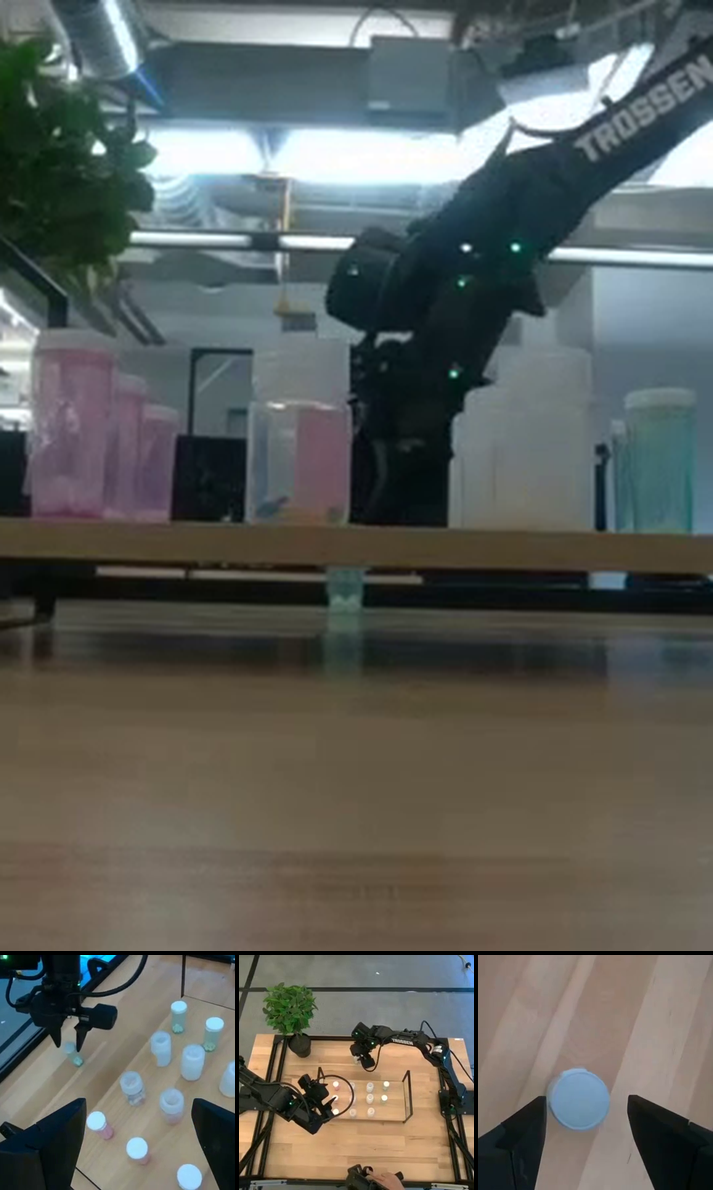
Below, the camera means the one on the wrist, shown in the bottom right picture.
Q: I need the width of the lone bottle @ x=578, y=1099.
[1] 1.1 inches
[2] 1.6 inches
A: 1
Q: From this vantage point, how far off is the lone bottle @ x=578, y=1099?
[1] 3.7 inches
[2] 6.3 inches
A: 1
